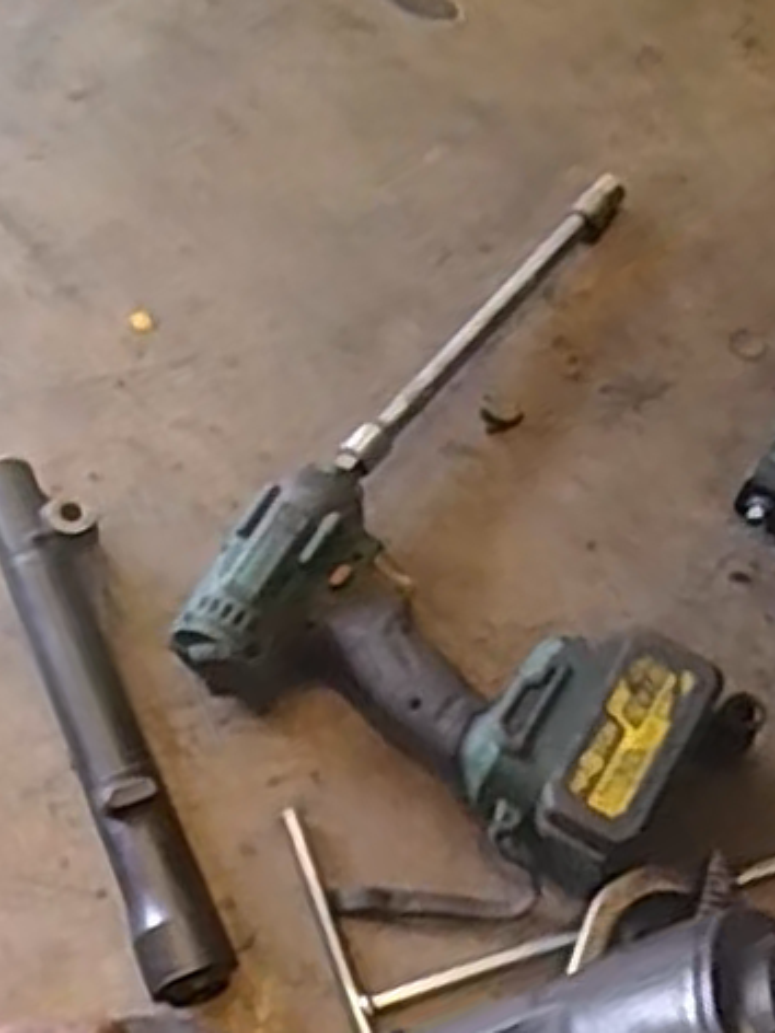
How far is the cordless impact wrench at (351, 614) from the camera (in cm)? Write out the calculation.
Edges: (170, 634), (612, 219)
Actual size across the view ≈ 31.9 cm
Size in pixels = √((612 − 170)² + (634 − 219)²) = 606 px
Focal length ≈ 1430 px
Depth = focal length × actual size / size in pixels = 1430 × 31.9 / 606 = 75.3 cm
